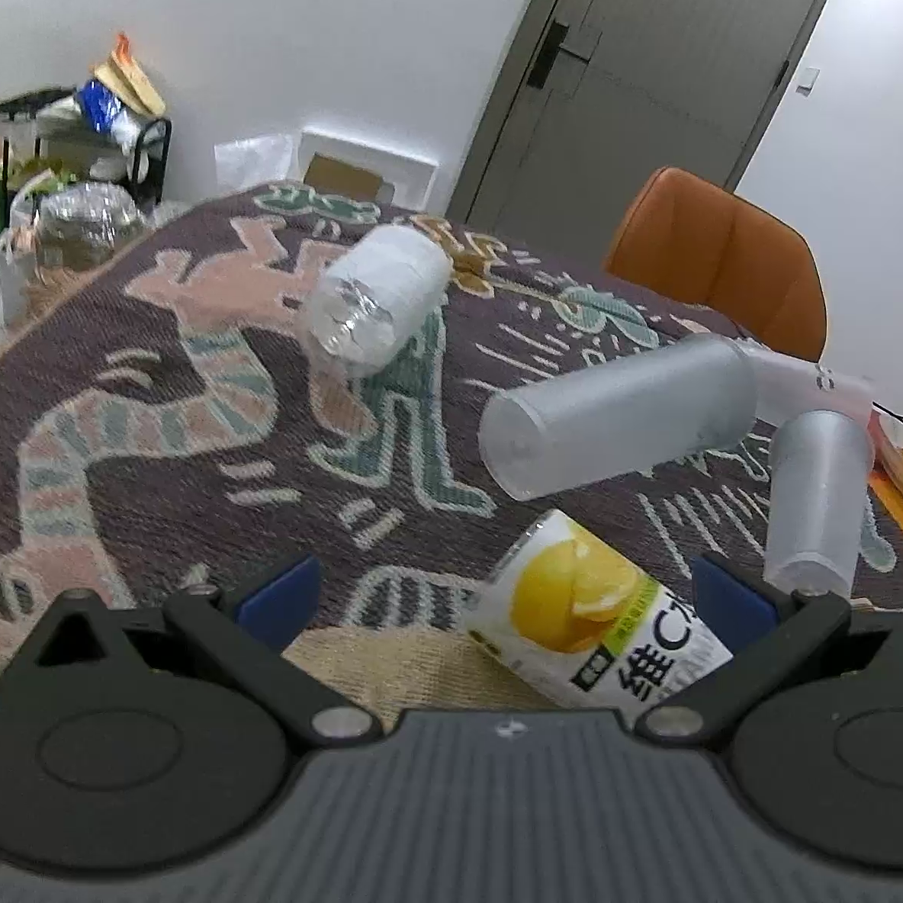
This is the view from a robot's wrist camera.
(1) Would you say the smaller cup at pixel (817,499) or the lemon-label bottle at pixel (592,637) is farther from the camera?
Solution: the smaller cup
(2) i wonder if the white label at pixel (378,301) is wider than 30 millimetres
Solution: yes
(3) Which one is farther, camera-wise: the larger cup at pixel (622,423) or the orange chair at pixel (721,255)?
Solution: the orange chair
